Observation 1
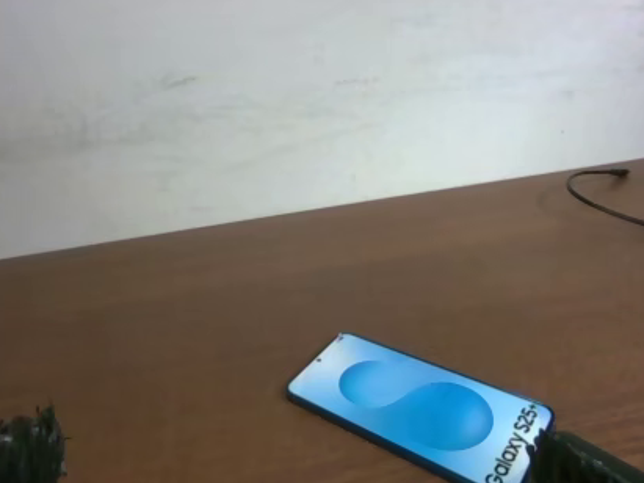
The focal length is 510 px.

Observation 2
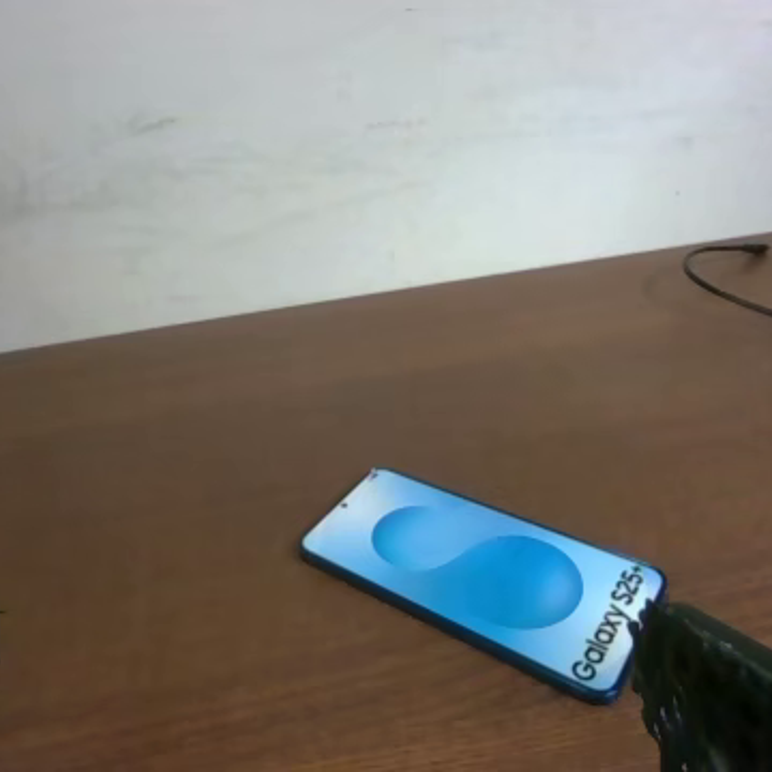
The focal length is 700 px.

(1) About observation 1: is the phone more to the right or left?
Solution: right
